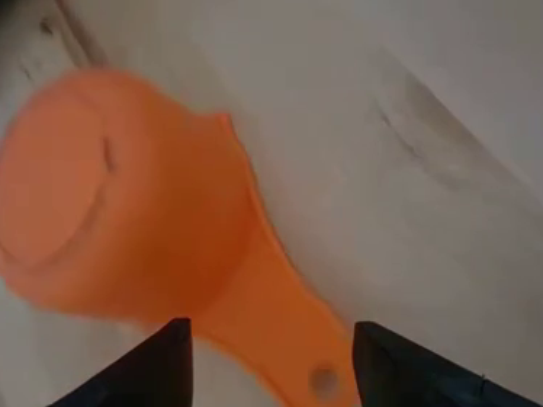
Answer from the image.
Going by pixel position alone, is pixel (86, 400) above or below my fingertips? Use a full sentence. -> Pixel (86, 400) appears below the fingertips in the shot.
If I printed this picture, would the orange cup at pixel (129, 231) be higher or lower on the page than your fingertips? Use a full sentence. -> The orange cup at pixel (129, 231) is higher in the picture.
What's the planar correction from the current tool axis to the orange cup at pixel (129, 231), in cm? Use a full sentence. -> Aligning the claw with the orange cup at pixel (129, 231) in the gripper's own frame takes 4 centimetres left and 2 centimetres up.
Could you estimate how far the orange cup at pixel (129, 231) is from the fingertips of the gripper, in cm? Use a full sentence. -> Right now, the orange cup at pixel (129, 231) is 5 centimetres from the gripper tips.
